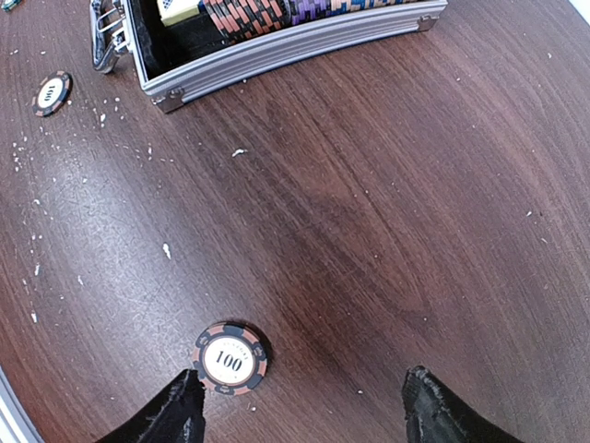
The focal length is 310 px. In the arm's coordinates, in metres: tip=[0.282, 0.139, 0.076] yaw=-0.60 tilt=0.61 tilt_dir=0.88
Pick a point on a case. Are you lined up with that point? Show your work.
Case: pixel (179, 54)
Spot straight below the gripper: (296, 346)
Offset right in the image ≈ -0.074 m
Offset up in the image ≈ 0.172 m
Image right, in the arm's axes = (cos(yaw), sin(yaw)) = (cos(-0.60), sin(-0.60)) = (0.825, -0.565)
Image up, in the arm's axes = (-sin(yaw), cos(yaw)) = (0.565, 0.825)
Move = offset right × image right + offset up × image up = -0.074 × (0.825, -0.565) + 0.172 × (0.565, 0.825) = (0.036, 0.184) m
New position = tip + move = (0.282, 0.139) + (0.036, 0.184) = (0.318, 0.323) m
Distance to move = √(0.036² + 0.184²) = 0.187 m
Lined up (within 0.02 m)? 0.187 ≥ 0.02, so no
